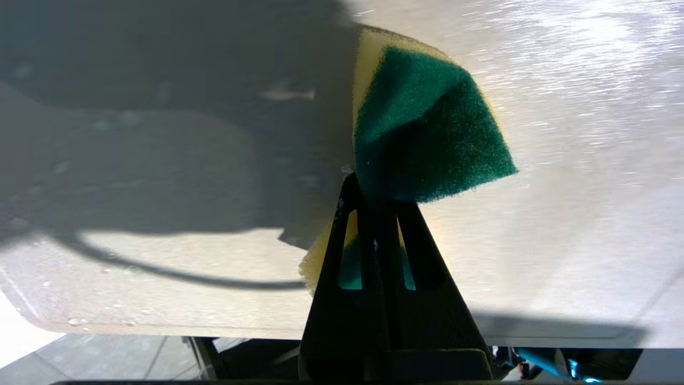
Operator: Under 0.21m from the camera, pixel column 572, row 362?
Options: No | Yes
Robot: No
